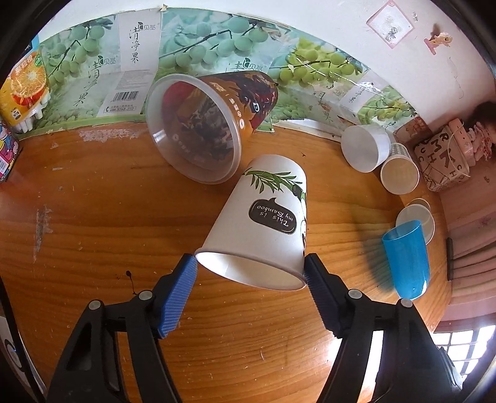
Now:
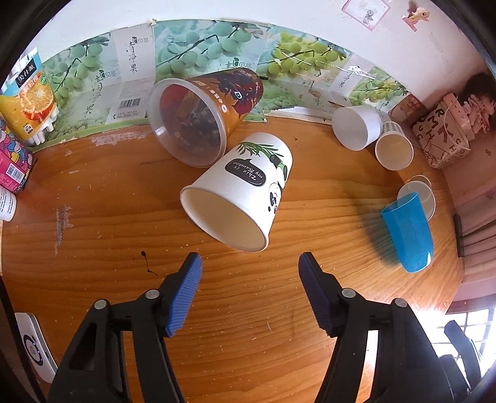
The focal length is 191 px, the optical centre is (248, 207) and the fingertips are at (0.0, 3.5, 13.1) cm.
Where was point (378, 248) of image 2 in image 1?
[375, 275]
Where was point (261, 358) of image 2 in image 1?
[252, 385]
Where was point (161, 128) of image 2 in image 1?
[161, 131]
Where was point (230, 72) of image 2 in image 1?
[249, 77]
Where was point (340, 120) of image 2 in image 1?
[351, 139]
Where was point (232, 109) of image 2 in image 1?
[249, 123]
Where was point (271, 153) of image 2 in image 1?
[292, 184]
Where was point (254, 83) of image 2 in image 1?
[271, 93]
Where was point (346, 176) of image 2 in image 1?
[351, 199]
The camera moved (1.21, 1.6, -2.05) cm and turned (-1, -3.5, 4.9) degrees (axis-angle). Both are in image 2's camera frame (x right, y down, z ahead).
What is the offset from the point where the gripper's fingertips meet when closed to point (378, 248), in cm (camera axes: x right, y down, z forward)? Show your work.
Match in image 1: (375, 275)
Lens distortion: too large to triangulate
Depth ≈ 21.0 cm
Right of the camera ≈ 17.5 cm
Down from the camera ≈ 5.6 cm
Offset = (right, down, depth) - fingertips = (17.5, 5.6, 21.0) - (0.0, 3.5, 13.1) = (17.5, 2.1, 7.9) cm
If I closed now, would that point be between the fingertips? no
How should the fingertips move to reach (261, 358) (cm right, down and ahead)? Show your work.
Match in image 1: (252, 385)
Lens distortion: too large to triangulate
Depth ≈ 14.0 cm
Right of the camera ≈ 1.3 cm
Down from the camera ≈ 14.5 cm
Offset = (right, down, depth) - fingertips = (1.3, 14.5, 14.0) - (0.0, 3.5, 13.1) = (1.3, 11.0, 0.9) cm
If I closed now, would that point be between the fingertips? no
